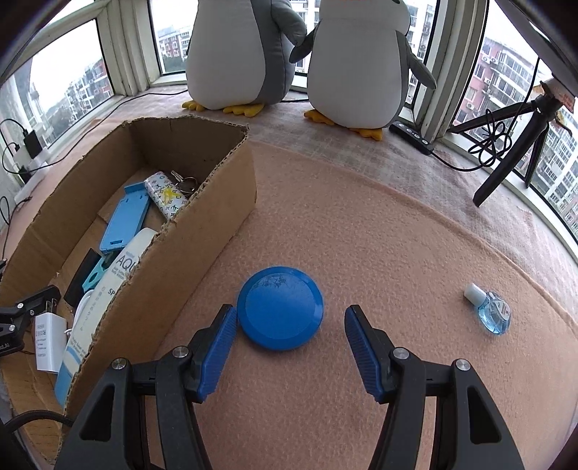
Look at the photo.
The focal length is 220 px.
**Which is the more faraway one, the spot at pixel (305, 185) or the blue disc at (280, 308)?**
The spot at pixel (305, 185), it's more distant.

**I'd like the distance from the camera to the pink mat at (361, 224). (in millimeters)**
Somewhere near 168 mm.

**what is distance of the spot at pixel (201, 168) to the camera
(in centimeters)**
About 16.8 cm.

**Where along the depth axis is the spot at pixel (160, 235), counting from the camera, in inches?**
3.2 in from the camera.

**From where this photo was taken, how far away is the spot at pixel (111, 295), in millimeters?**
Its depth is about 99 mm.

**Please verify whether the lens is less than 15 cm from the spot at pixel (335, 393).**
yes

